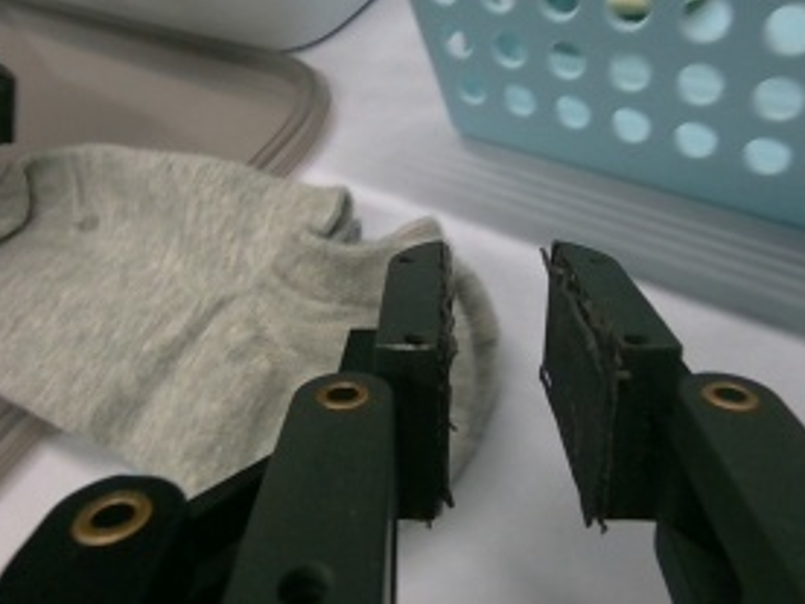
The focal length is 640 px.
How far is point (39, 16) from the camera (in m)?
0.32
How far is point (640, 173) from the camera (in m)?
0.16
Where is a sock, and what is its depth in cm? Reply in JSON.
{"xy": [158, 299], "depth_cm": 16.4}
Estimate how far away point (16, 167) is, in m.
0.19
